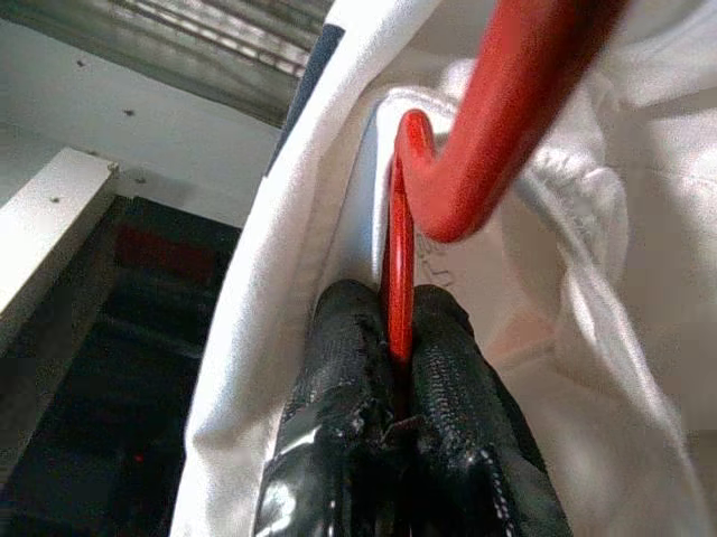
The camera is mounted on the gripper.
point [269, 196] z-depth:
9 centimeters.
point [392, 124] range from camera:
9 centimeters.
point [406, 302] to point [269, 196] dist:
3 centimeters.
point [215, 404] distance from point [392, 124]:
6 centimeters.
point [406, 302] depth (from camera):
7 centimeters.
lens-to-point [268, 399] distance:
9 centimeters.
